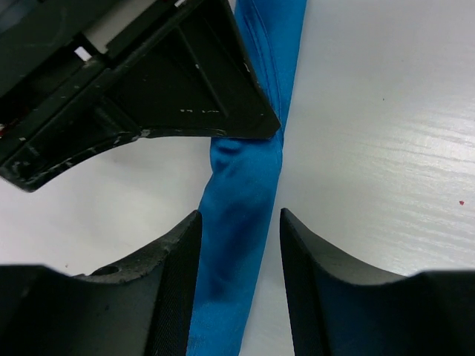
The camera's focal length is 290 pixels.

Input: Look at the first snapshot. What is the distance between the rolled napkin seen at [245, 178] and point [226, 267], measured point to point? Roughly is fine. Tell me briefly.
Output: About 0.06 meters apart.
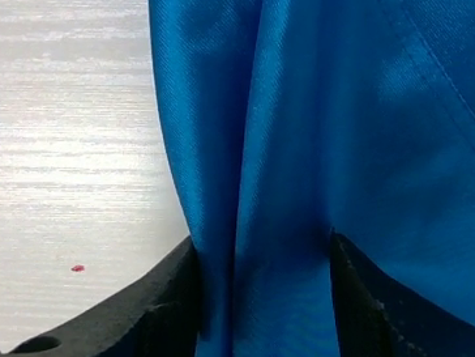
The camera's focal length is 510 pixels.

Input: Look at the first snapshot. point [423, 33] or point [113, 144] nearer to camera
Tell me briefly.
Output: Point [113, 144], by the look of it.
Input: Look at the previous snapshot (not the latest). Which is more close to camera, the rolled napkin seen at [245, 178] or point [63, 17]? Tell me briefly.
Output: Should be point [63, 17].
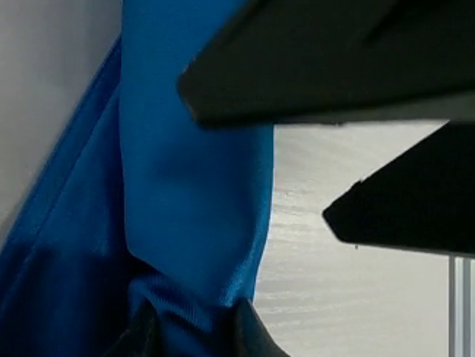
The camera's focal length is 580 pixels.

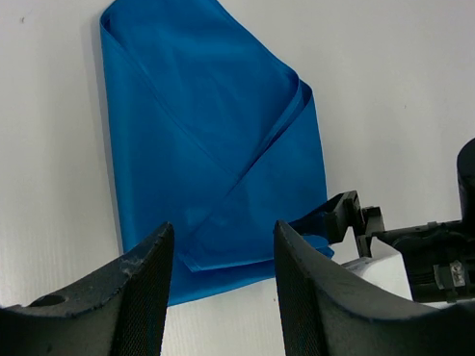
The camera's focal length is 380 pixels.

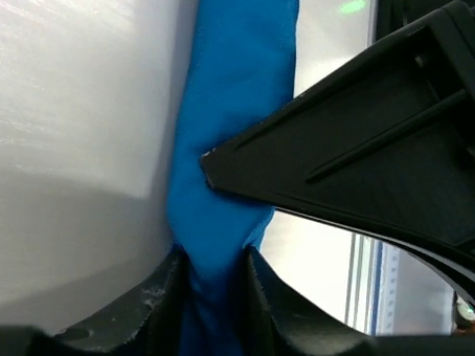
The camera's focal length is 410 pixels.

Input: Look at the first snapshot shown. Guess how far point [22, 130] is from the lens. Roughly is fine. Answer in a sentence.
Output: Its depth is about 0.09 meters.
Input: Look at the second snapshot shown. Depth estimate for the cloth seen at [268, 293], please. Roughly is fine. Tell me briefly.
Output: Maybe 0.15 meters.
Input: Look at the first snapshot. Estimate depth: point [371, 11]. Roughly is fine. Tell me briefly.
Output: Approximately 0.16 meters.
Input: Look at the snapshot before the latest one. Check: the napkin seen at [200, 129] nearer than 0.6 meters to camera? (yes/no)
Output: Yes
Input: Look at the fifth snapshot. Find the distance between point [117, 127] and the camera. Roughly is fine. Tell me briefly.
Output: Around 0.13 meters.
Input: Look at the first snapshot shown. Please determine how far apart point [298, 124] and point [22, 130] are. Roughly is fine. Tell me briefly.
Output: Approximately 0.14 meters.
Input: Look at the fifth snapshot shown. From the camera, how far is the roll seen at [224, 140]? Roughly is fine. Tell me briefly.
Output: Maybe 0.14 meters.
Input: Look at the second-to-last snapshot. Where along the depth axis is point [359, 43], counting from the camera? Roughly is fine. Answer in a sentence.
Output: Its depth is about 0.51 meters.
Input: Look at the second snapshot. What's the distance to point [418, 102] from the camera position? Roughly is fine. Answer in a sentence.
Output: It's roughly 0.14 meters from the lens.
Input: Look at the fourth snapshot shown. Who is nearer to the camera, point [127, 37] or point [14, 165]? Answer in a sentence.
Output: Pretty sure it's point [14, 165].
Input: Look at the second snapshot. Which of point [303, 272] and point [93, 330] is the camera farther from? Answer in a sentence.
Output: It's point [303, 272].
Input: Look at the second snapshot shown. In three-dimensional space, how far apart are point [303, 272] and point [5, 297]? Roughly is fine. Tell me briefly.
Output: Estimated: 0.10 meters.
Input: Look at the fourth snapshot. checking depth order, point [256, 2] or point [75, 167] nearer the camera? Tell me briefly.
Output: Point [75, 167], by the look of it.
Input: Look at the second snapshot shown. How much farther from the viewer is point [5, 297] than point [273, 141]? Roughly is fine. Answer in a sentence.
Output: It's 0.03 meters deeper.
